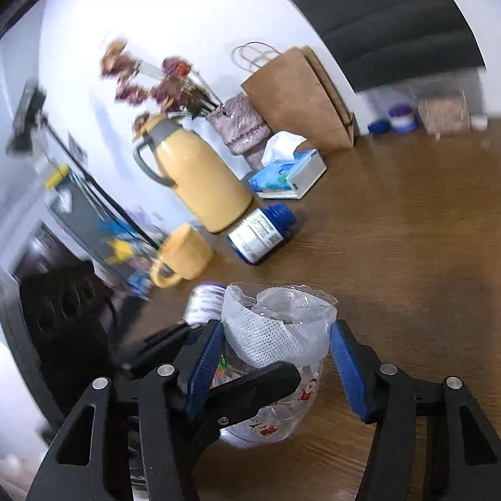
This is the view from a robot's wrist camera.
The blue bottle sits 31.7 cm from the camera.
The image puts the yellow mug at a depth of 43.7 cm.
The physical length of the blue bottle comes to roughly 9.7 cm.
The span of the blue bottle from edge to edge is 5.9 cm.
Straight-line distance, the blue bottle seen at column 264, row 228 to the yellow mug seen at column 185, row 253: 20.3 cm.
